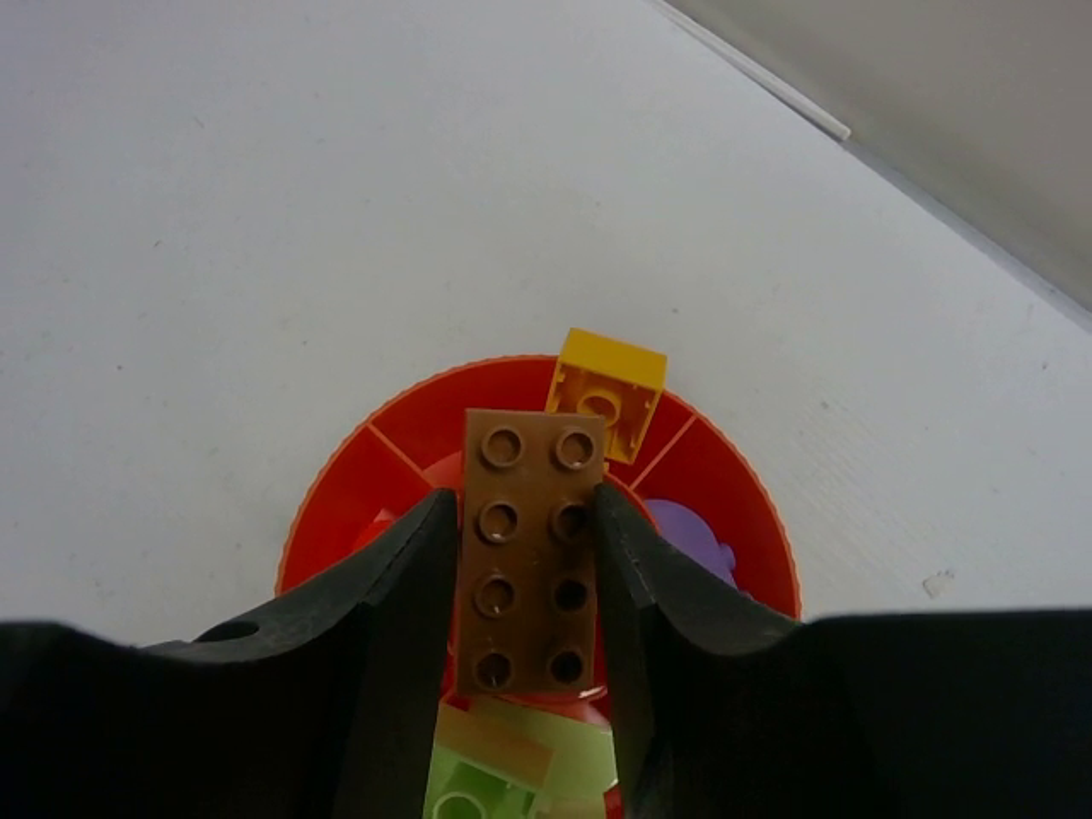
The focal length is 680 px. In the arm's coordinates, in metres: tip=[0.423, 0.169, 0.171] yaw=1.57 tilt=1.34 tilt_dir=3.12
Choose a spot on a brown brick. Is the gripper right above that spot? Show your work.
Brown brick: at (531, 546)
Going straight down, the gripper lands at: (525, 501)
Gap right in the image ≈ 0.001 m
Gap up in the image ≈ -0.012 m
Image right, in the arm's axes = (cos(yaw), sin(yaw)) = (cos(1.57), sin(1.57)) = (0.001, 1.000)
Image up, in the arm's axes = (-sin(yaw), cos(yaw)) = (-1.000, 0.001)
Move = gap right × image right + gap up × image up = 0.001 × (0.001, 1.000) + (-0.012) × (-1.000, 0.001) = (0.012, 0.001) m
Target = tip + move = (0.423, 0.169) + (0.012, 0.001) = (0.435, 0.170) m
Distance to move = √(0.012² + 0.001²) = 0.012 m
Lined up (within 0.02 m)? 0.012 < 0.02, so yes
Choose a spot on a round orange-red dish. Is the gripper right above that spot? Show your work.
Round orange-red dish: at (360, 495)
Going straight down, the gripper lands at: (525, 501)
Gap right in the image ≈ -0.049 m
Gap up in the image ≈ 0.024 m
Image right, in the arm's axes = (cos(yaw), sin(yaw)) = (cos(1.57), sin(1.57)) = (0.001, 1.000)
Image up, in the arm's axes = (-sin(yaw), cos(yaw)) = (-1.000, 0.001)
Move = gap right × image right + gap up × image up = -0.049 × (0.001, 1.000) + 0.024 × (-1.000, 0.001) = (-0.024, -0.049) m
Target = tip + move = (0.423, 0.169) + (-0.024, -0.049) = (0.399, 0.120) m
Distance to move = √((-0.024)² + (-0.049)²) = 0.055 m
Lined up (within 0.02 m)? 0.055 ≥ 0.02, so no
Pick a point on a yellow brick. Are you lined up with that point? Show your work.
Yellow brick: at (608, 389)
Going straight down, the gripper lands at: (525, 501)
Gap right in the image ≈ 0.026 m
Gap up in the image ≈ 0.047 m
Image right, in the arm's axes = (cos(yaw), sin(yaw)) = (cos(1.57), sin(1.57)) = (0.001, 1.000)
Image up, in the arm's axes = (-sin(yaw), cos(yaw)) = (-1.000, 0.001)
Move = gap right × image right + gap up × image up = 0.026 × (0.001, 1.000) + 0.047 × (-1.000, 0.001) = (-0.047, 0.026) m
Target = tip + move = (0.423, 0.169) + (-0.047, 0.026) = (0.376, 0.195) m
Distance to move = √((-0.047)² + 0.026²) = 0.054 m
Lined up (within 0.02 m)? 0.054 ≥ 0.02, so no
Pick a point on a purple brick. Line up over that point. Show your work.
Purple brick: at (702, 541)
Going straight down, the gripper lands at: (525, 501)
Gap right in the image ≈ 0.056 m
Gap up in the image ≈ 0.006 m (measured parallel to the ground, though from here the point appears below the landing spot)
Image right, in the arm's axes = (cos(yaw), sin(yaw)) = (cos(1.57), sin(1.57)) = (0.001, 1.000)
Image up, in the arm's axes = (-sin(yaw), cos(yaw)) = (-1.000, 0.001)
Move = gap right × image right + gap up × image up = 0.056 × (0.001, 1.000) + 0.006 × (-1.000, 0.001) = (-0.006, 0.056) m
Target = tip + move = (0.423, 0.169) + (-0.006, 0.056) = (0.417, 0.225) m
Distance to move = √((-0.006)² + 0.056²) = 0.056 m
Lined up already (within 0.02 m)? 0.056 ≥ 0.02, so no
